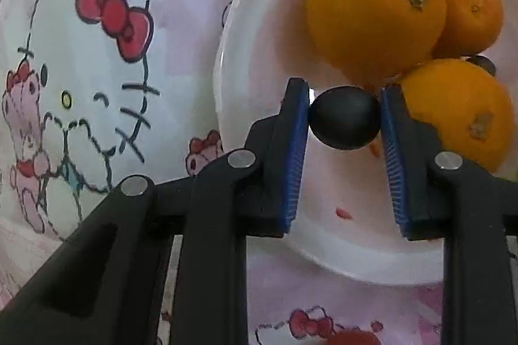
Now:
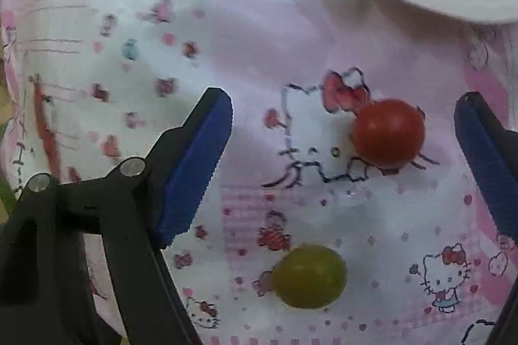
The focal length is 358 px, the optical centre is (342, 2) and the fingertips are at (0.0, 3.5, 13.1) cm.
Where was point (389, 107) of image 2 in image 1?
[351, 339]
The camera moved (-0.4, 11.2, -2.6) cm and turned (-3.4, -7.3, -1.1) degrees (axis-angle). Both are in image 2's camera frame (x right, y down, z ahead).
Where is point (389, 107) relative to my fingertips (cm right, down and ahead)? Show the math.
Match in image 1: (351, 339)
Lens distortion: too large to triangulate
Estimated depth ≈ 14.4 cm
Right of the camera ≈ 2.0 cm
Down from the camera ≈ 4.4 cm
Offset = (right, down, depth) - fingertips = (2.0, 4.4, 14.4) - (0.0, 3.5, 13.1) = (2.0, 0.9, 1.3) cm
Would closing now pinch that exact spot? maybe
